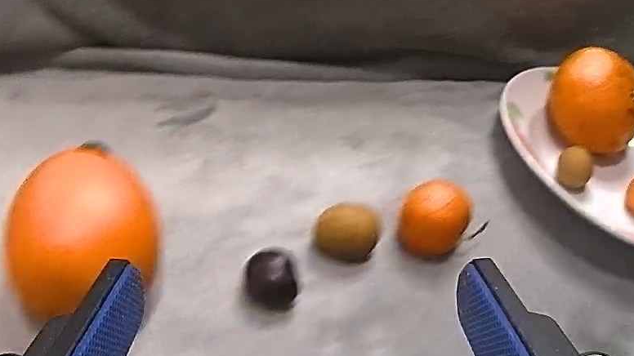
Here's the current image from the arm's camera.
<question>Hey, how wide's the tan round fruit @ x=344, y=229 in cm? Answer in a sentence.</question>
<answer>The span of the tan round fruit @ x=344, y=229 from edge to edge is 2.9 centimetres.</answer>
